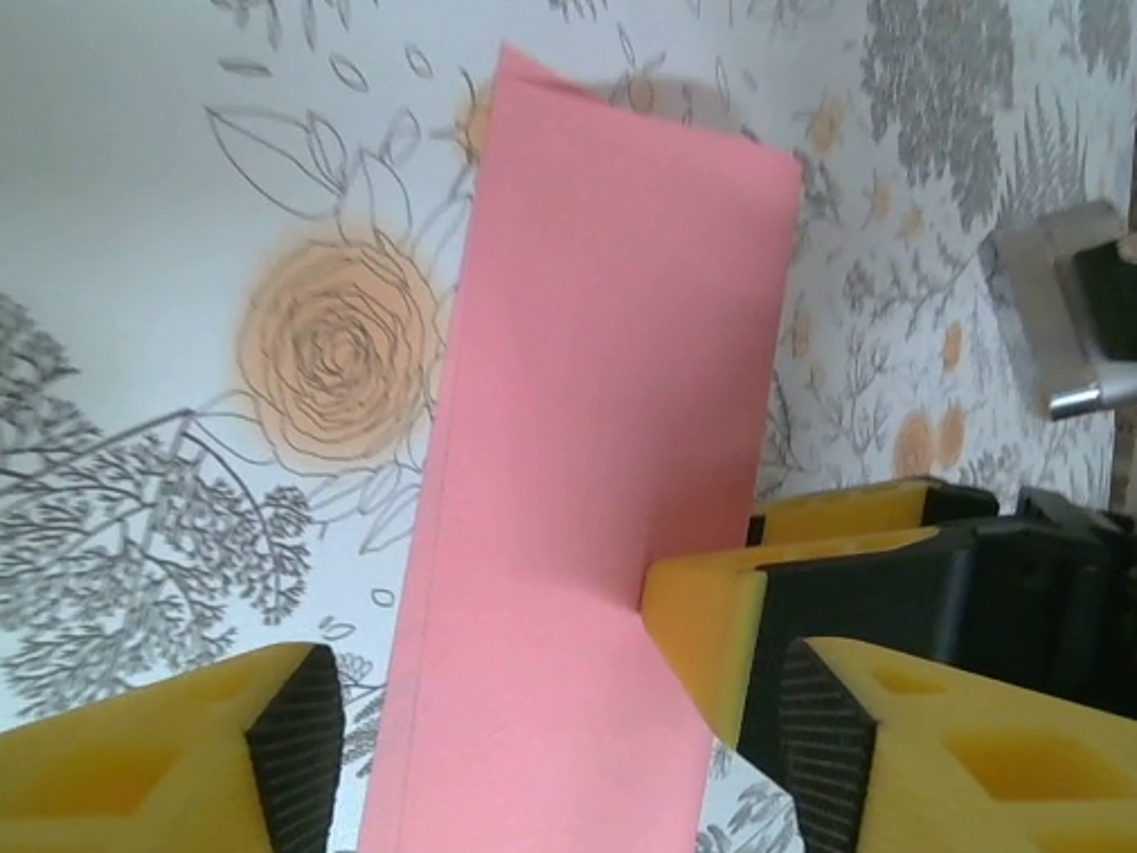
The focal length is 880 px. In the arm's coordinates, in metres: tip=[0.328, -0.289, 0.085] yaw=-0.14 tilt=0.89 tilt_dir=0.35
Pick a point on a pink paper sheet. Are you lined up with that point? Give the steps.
Pink paper sheet: at (541, 770)
Spot straight below the gripper: (241, 552)
Gap right in the picture ≈ 0.063 m
Gap up in the picture ≈ -0.062 m
Picture right, in the arm's axes = (cos(yaw), sin(yaw)) = (cos(-0.14), sin(-0.14)) = (0.990, -0.140)
Picture up, in the arm's axes = (-sin(yaw), cos(yaw)) = (0.140, 0.990)
Move = gap right × picture right + gap up × picture up = 0.063 × (0.990, -0.140) + (-0.062) × (0.140, 0.990) = (0.054, -0.070) m
Goal = tip + move = (0.328, -0.289) + (0.054, -0.070) = (0.382, -0.359) m
Distance to move = √(0.054² + (-0.070)²) = 0.088 m
Lined up (within 0.02 m)? 0.088 ≥ 0.02, so no
